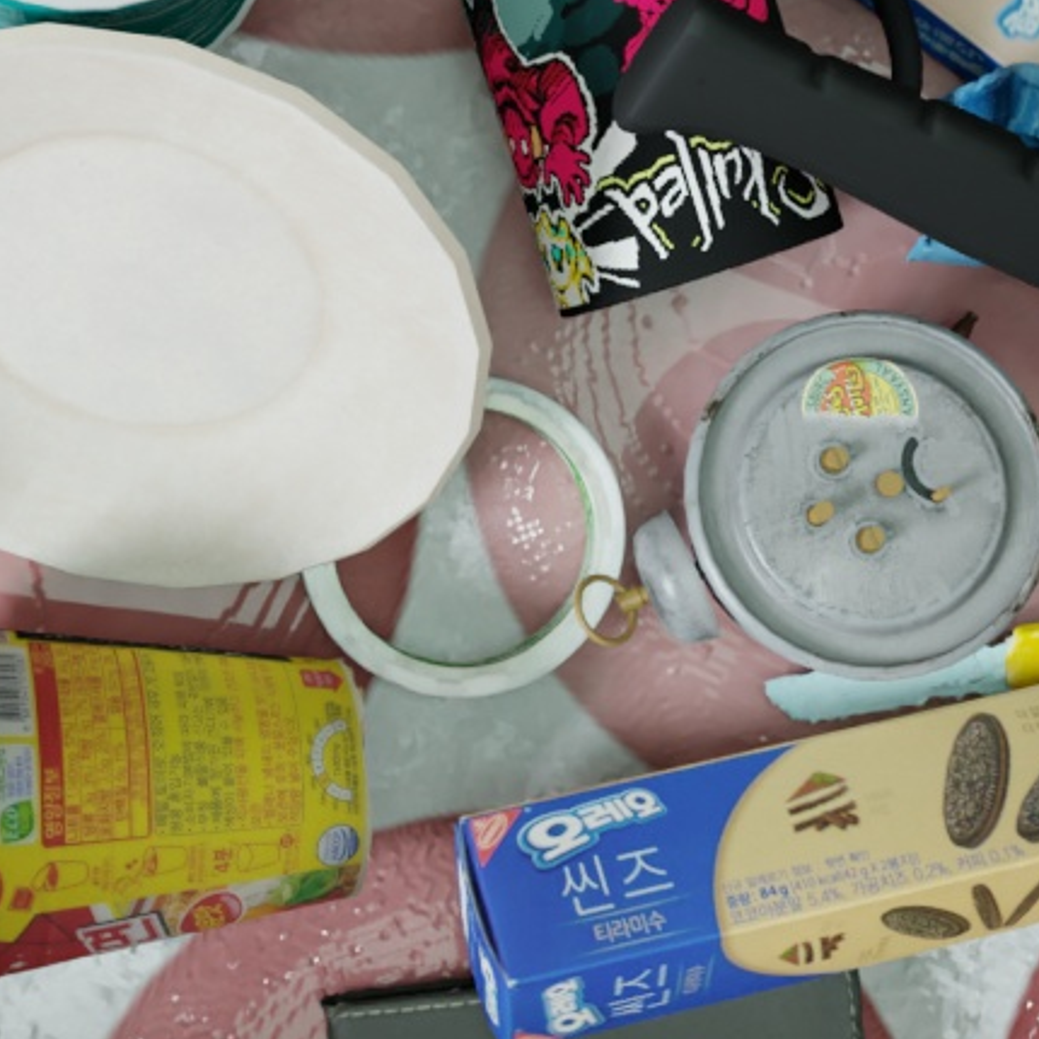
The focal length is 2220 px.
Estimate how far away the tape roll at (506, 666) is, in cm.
64.2
